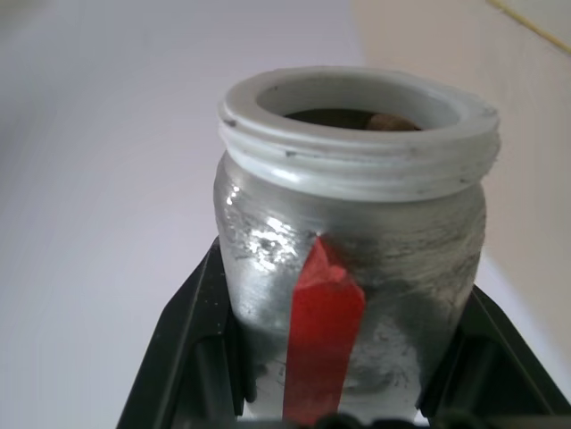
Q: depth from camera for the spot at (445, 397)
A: 6.6 cm
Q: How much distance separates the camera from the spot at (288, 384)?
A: 6.1 cm
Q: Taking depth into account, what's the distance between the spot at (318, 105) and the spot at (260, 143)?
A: 2.1 cm
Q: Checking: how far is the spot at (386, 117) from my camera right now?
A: 6.5 cm
